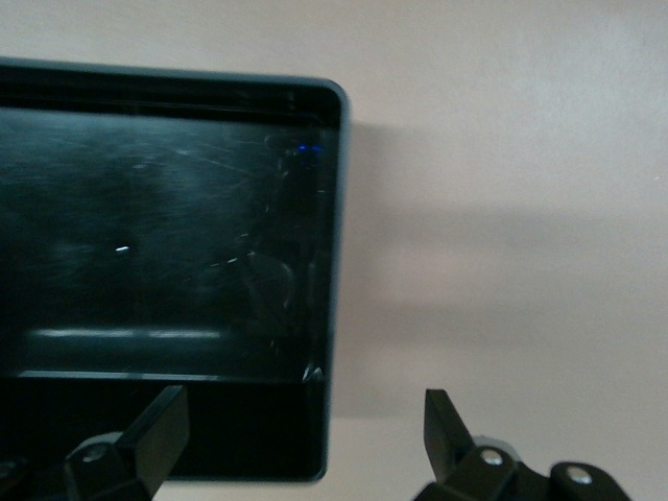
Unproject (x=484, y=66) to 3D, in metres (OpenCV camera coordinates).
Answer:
(0.105, -0.132, 0.285)

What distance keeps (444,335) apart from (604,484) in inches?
9.76

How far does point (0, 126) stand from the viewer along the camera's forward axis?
0.912ft

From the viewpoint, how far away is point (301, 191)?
300 millimetres

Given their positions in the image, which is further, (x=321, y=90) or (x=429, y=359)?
(x=429, y=359)

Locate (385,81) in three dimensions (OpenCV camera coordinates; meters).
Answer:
(0.035, -0.120, 0.284)

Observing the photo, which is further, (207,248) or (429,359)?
(429,359)

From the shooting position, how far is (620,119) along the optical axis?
0.300 metres

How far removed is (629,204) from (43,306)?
47.0cm

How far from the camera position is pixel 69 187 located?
0.291 metres

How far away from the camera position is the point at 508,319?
0.339 meters

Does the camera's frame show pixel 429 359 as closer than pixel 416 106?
No

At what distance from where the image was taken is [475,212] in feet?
1.026

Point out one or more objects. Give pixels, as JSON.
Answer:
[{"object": "box", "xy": [332, 262]}]

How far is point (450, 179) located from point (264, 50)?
161 mm

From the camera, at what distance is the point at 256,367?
336 millimetres

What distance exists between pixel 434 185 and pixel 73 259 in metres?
0.280

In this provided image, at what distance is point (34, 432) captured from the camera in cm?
28.9
